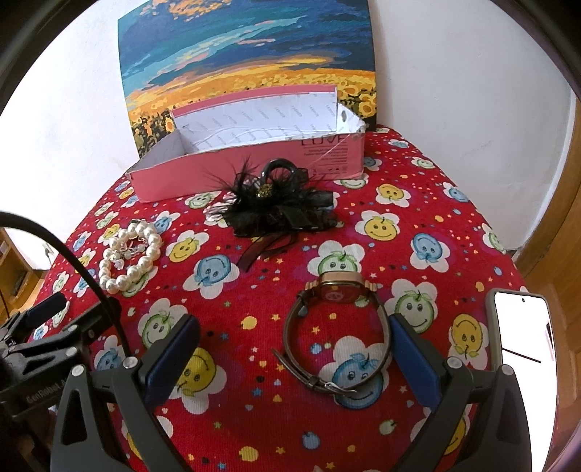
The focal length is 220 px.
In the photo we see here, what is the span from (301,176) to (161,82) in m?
0.384

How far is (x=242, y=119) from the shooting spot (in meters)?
0.310

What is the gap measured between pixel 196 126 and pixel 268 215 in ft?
0.936

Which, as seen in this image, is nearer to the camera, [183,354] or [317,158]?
[183,354]

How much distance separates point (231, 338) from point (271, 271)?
5.2 centimetres

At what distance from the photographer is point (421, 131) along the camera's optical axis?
1.214ft

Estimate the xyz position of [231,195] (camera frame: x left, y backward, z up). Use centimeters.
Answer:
(6.1, -21.8, 5.7)

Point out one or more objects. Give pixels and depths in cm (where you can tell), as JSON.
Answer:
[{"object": "watch", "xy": [336, 336], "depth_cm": 11.0}, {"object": "phone", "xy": [523, 363]}]

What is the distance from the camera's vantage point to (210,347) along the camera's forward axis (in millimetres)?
110

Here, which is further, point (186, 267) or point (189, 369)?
point (186, 267)

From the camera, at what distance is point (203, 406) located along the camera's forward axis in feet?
0.283

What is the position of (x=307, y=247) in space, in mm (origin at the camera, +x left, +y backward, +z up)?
(-12, -159, 3)

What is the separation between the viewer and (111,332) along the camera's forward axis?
117mm

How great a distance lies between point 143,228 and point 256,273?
139mm

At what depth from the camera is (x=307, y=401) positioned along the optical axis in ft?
0.287

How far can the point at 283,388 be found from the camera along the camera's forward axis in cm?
9.3

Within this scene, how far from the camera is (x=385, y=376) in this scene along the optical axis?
3.59 inches

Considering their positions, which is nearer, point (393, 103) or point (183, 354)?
point (183, 354)
